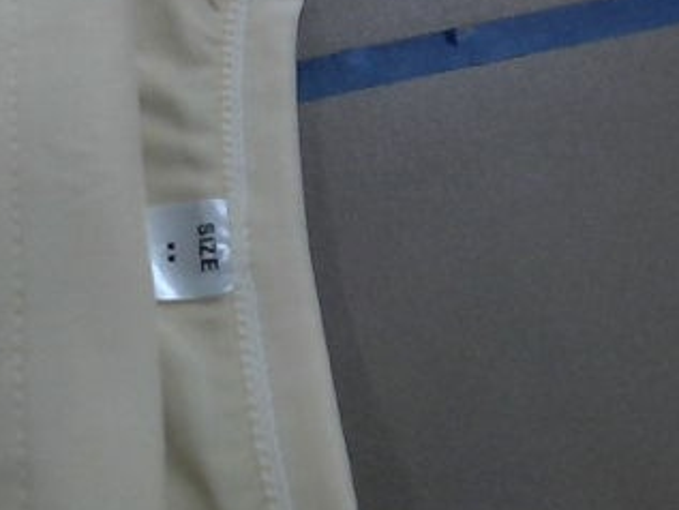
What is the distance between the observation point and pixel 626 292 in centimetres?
19.2

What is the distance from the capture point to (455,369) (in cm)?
18.4

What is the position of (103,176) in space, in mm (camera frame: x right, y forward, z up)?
(-44, 182, 15)

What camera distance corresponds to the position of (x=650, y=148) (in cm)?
20.4

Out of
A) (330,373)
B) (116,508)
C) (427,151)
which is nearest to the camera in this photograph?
(116,508)

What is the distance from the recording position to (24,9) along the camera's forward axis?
19.4cm

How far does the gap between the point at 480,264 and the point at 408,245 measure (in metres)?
0.014

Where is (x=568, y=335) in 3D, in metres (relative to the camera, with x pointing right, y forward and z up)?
(0.042, 0.188, -0.015)

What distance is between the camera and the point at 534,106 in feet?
0.680

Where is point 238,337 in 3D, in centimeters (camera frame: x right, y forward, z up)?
(-1.8, 18.0, -1.5)

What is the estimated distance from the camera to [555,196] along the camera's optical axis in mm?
199

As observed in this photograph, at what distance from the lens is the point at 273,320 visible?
0.596 feet

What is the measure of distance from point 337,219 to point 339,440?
0.143ft

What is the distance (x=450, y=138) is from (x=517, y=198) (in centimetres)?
1.8

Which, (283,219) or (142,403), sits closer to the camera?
(142,403)

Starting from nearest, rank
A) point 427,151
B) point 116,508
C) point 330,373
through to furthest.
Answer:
point 116,508 → point 330,373 → point 427,151

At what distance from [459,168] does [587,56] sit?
0.039m

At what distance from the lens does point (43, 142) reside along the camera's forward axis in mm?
183

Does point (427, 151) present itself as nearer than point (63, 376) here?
No

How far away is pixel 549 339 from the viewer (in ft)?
0.616

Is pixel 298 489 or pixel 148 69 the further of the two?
pixel 148 69

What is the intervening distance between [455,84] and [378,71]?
0.016 m
